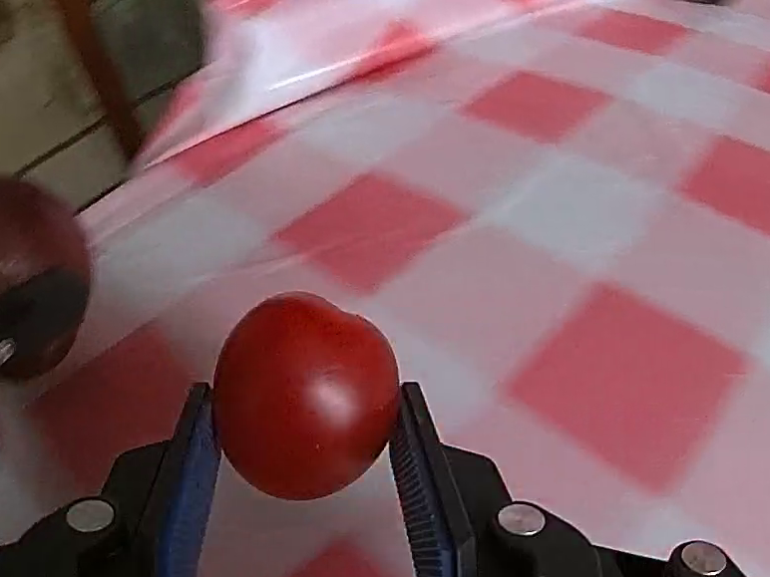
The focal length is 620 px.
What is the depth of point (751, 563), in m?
0.101
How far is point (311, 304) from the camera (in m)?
0.115
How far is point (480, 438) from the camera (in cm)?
15.3
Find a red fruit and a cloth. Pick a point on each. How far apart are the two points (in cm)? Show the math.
Red fruit: at (308, 379), depth ≈ 10.4 cm
Cloth: at (751, 284), depth ≈ 15.9 cm
Gap in the image plane ≈ 14.3 cm
Depth gap = 15.9 - 10.4 = 5.5 cm
Straight-line distance = √(gap in the image plane² + depth gap²) = √(14.3² + 5.5²) = 15.3 cm
